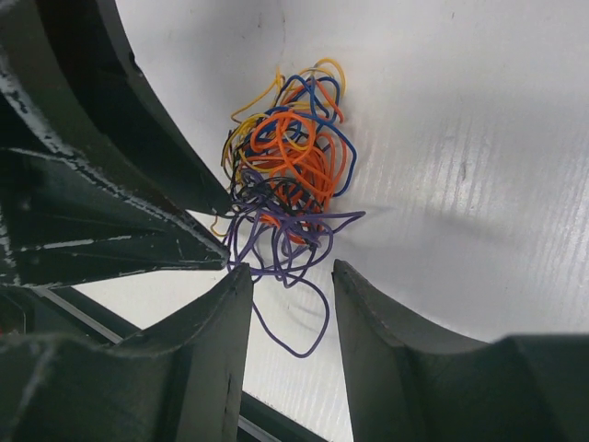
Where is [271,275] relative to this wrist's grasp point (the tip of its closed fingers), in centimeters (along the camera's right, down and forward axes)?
(-1.3, 1.3, 7.0)

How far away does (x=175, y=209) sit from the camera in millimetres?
136

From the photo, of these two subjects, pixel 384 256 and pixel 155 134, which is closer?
pixel 155 134

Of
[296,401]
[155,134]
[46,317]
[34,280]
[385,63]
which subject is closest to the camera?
[34,280]

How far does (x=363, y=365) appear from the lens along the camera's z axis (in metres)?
0.085

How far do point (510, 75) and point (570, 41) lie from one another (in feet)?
0.069

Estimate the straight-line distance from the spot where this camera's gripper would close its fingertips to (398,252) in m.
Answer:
0.060

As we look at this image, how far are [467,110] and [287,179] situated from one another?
8.9cm

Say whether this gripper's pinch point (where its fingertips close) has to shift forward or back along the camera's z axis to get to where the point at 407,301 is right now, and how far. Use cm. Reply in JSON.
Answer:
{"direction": "forward", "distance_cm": 2.9}

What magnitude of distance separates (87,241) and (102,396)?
10.9cm

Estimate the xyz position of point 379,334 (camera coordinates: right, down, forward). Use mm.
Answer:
(18, 23, 75)

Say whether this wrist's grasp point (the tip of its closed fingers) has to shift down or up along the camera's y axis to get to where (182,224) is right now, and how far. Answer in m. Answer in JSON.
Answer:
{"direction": "up", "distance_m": 0.018}

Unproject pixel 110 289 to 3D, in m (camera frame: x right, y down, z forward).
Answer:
(-0.163, 0.056, 0.314)

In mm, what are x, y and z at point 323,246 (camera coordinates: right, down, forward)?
(15, 11, 198)

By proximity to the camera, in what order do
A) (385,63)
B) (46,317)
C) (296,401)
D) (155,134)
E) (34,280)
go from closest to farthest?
(34,280) < (155,134) < (385,63) < (296,401) < (46,317)

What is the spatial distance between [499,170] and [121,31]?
16.3 centimetres

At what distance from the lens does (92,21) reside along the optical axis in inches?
4.80

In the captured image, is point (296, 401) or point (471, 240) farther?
point (296, 401)

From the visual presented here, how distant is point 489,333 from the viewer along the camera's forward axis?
0.526 ft

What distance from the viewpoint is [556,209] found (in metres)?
0.143

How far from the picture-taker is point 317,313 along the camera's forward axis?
0.675ft

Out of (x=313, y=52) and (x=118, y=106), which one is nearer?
(x=118, y=106)

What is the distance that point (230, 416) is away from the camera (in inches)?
3.71

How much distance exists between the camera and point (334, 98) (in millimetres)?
188

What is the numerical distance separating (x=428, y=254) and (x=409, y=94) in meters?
0.076

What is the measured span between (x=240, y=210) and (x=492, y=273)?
127 millimetres

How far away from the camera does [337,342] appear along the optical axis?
20.1cm
